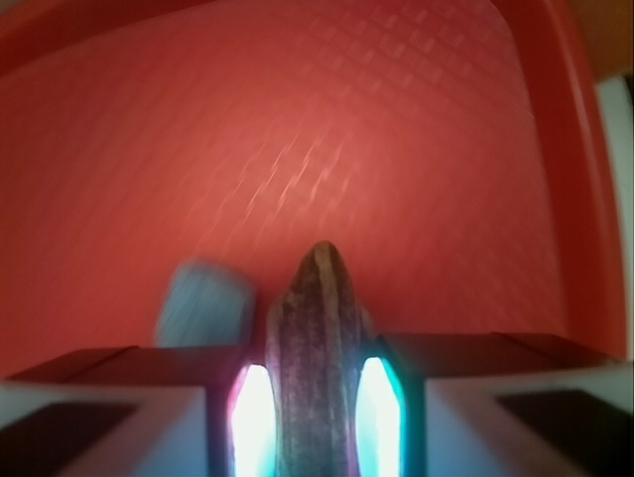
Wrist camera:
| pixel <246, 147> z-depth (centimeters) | 11.6 |
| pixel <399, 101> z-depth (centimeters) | 11.6 |
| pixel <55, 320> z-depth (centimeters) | 12.1 |
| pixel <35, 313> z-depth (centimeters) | 12.1 |
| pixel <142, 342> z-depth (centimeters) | 12.1 |
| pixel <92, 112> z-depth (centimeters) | 11.4 |
